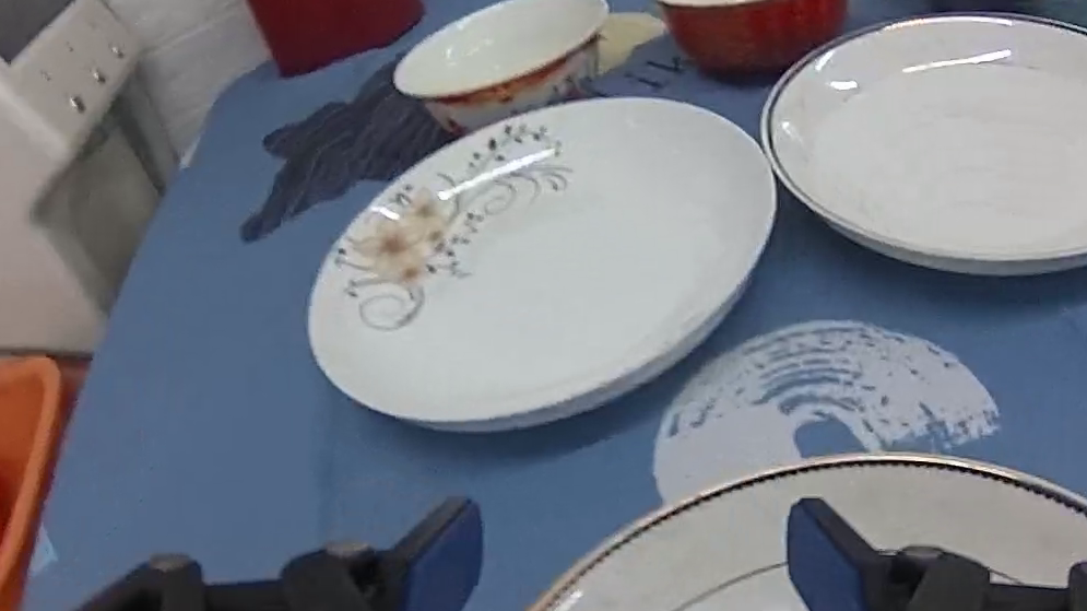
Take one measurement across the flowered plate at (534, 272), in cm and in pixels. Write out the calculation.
Physical span: about 17.6 cm
Edge pixels: (320, 366), (766, 164)
Span in pixels = sqrt((766 - 320)^2 + (366 - 164)^2) = 490 px
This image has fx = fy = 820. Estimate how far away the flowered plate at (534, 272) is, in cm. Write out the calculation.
Distance from the camera = focal length * physical span / span in pixels = 820 * 17.6 / 490 = 29.5 cm
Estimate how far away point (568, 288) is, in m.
0.311
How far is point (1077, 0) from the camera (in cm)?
33.5
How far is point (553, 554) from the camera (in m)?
0.229
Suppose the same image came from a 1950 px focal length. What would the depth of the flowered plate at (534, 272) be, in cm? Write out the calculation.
Distance from the camera = focal length * physical span / span in pixels = 1950 * 17.6 / 490 = 70.0 cm
